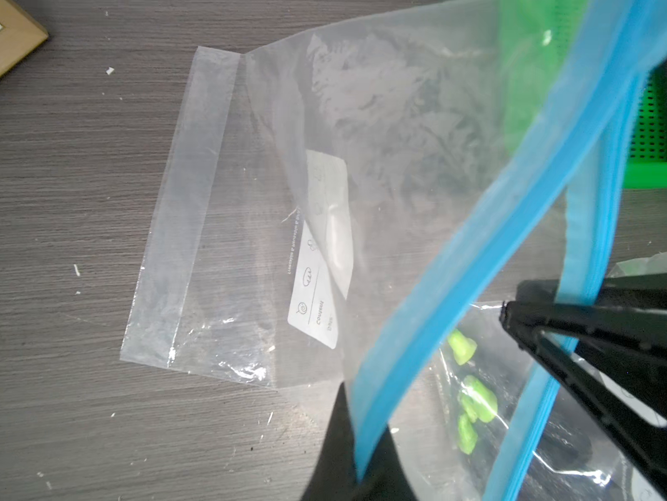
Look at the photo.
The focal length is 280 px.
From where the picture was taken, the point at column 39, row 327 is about 24.5 cm away.
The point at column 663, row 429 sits 9.2 cm from the camera.
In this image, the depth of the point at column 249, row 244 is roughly 25.3 cm.
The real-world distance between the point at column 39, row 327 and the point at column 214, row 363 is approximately 13.9 cm.
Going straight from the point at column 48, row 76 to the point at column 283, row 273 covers 24.8 cm.
